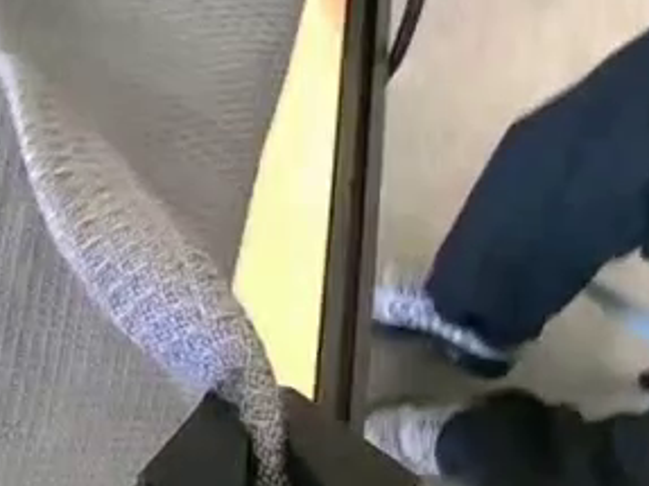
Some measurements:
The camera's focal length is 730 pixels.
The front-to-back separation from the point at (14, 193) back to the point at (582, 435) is five hundred sixty-one millimetres.
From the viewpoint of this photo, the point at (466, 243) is nine hundred seventy-six millimetres away.
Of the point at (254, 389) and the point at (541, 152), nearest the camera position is the point at (254, 389).
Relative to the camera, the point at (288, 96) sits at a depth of two hundred eighty-three millimetres.
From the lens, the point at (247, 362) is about ninety-five millimetres away.
